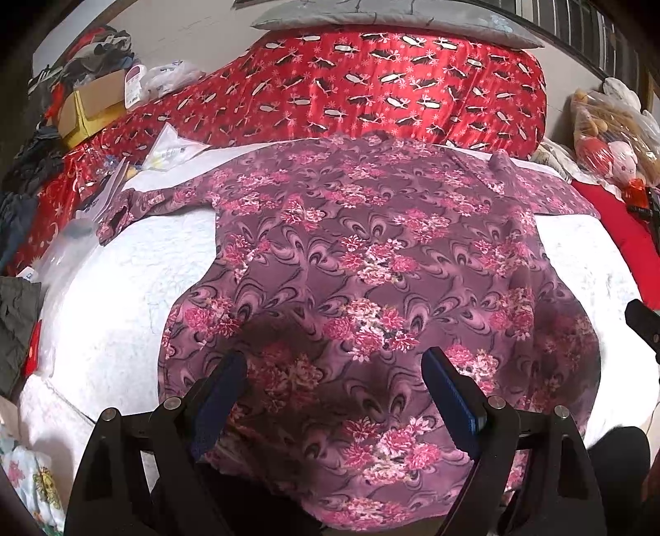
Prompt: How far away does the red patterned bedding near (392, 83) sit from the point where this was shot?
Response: 0.466m

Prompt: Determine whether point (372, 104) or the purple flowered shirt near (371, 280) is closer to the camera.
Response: the purple flowered shirt near (371, 280)

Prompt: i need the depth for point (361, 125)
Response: 0.558m

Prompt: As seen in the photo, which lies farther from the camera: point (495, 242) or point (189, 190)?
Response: point (189, 190)

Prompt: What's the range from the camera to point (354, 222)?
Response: 0.278m

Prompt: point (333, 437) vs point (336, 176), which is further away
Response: point (336, 176)

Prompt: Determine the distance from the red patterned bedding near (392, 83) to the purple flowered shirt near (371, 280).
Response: 0.536m

